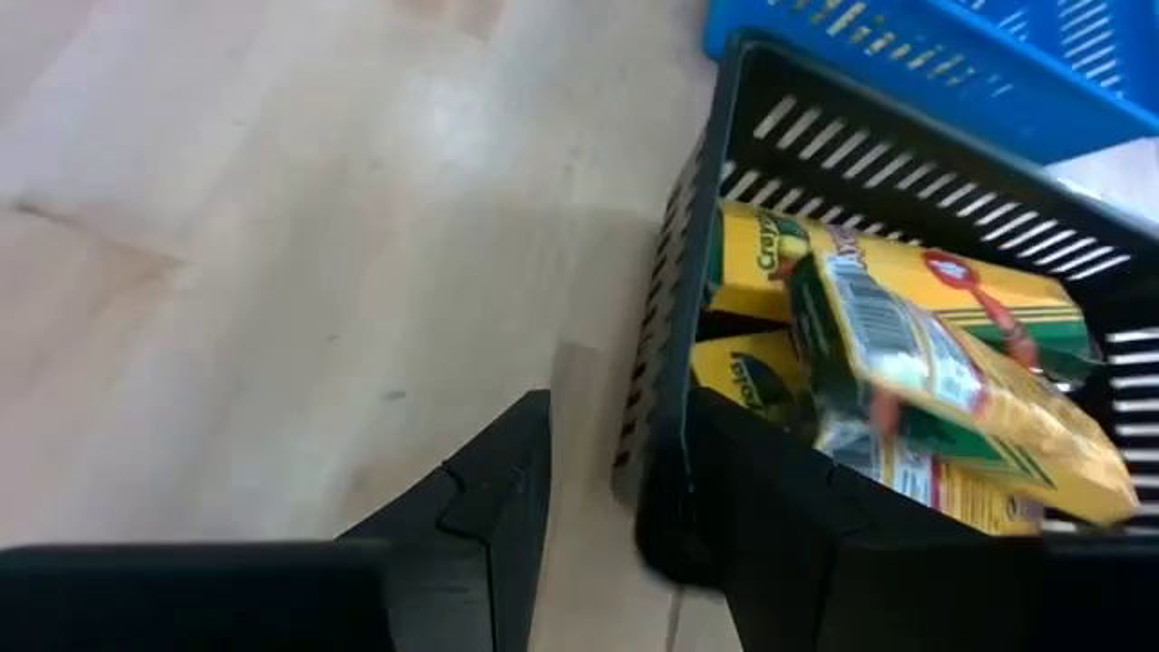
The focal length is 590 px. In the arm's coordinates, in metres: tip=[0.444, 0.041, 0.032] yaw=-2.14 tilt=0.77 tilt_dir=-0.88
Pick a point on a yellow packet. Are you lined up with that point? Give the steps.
Yellow packet: at (984, 415)
Going straight down, the gripper lands at: (570, 455)
Error right in the image ≈ 0.077 m
Error up in the image ≈ 0.005 m
Image right, in the arm's axes = (cos(yaw), sin(yaw)) = (cos(-2.14), sin(-2.14)) = (-0.539, -0.842)
Image up, in the arm's axes = (-sin(yaw), cos(yaw)) = (0.842, -0.539)
Move = error right × image right + error up × image up = 0.077 × (-0.539, -0.842) + 0.005 × (0.842, -0.539) = (-0.037, -0.068) m
New position = tip + move = (0.444, 0.041) + (-0.037, -0.068) = (0.407, -0.027) m
Distance to move = √((-0.037)² + (-0.068)²) = 0.077 m
Lined up (within 0.02 m)? 0.077 ≥ 0.02, so no
